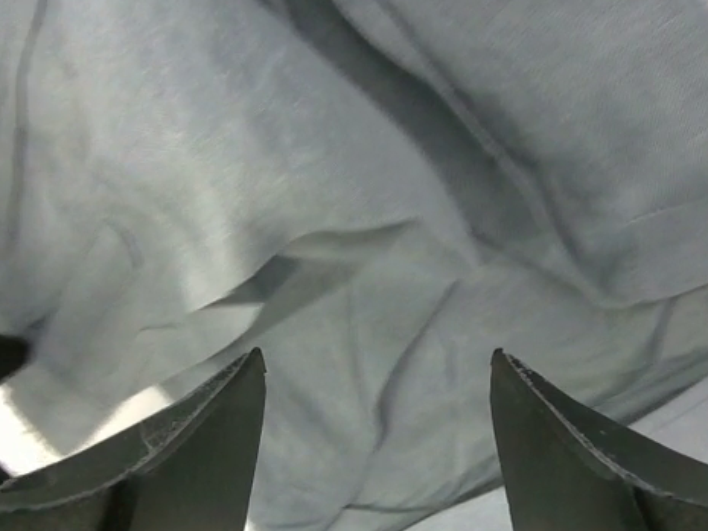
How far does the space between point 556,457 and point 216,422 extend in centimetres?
5.7

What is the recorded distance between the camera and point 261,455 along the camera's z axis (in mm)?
284

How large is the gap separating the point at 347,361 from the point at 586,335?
96mm

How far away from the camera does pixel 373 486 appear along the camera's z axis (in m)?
0.265

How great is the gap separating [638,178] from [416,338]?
9.9cm

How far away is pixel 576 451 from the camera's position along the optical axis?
8.3cm

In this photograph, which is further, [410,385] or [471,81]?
[410,385]

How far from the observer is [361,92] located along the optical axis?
19.1 cm

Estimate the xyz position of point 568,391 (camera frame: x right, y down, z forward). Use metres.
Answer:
(0.082, 0.048, 0.221)

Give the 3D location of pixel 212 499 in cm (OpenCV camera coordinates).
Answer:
(-2.4, 4.0, 10.0)

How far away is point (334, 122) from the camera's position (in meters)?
0.191

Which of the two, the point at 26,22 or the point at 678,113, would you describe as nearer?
the point at 678,113

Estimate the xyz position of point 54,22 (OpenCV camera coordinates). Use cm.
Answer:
(-11.4, -9.2, 23.3)

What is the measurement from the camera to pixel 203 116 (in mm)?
198

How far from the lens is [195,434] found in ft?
0.310

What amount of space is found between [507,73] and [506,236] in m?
0.054

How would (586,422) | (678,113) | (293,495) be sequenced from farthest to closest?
(293,495)
(678,113)
(586,422)

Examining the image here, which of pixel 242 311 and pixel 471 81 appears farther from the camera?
pixel 242 311

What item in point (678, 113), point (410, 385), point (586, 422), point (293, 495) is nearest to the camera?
point (586, 422)

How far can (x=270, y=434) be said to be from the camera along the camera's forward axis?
0.908 feet

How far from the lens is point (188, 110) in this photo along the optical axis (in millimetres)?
199

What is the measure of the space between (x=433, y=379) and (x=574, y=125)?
0.111m

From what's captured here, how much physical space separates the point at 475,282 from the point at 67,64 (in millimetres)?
178
